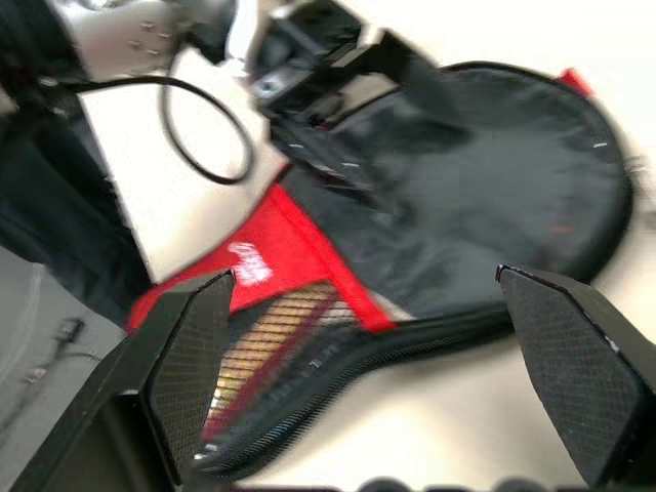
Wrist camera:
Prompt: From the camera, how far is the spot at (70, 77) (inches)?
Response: ~8 in

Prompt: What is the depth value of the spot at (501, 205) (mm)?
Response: ~198 mm

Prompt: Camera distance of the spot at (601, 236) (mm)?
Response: ~179 mm

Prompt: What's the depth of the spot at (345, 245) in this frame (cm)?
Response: ~22 cm

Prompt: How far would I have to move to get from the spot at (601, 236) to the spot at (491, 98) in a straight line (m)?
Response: ~0.10 m

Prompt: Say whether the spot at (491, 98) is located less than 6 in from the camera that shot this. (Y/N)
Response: N

